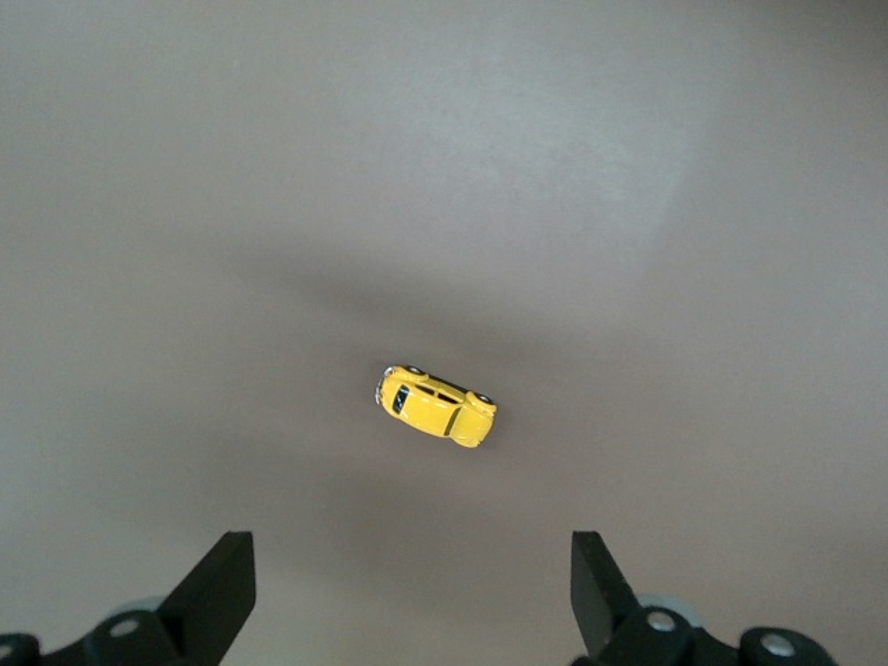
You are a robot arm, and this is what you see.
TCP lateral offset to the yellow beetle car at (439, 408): Right: 0.2 centimetres
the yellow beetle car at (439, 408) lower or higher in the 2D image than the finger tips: Higher
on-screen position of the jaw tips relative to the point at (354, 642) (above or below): Above
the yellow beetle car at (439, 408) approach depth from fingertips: 30.1 centimetres
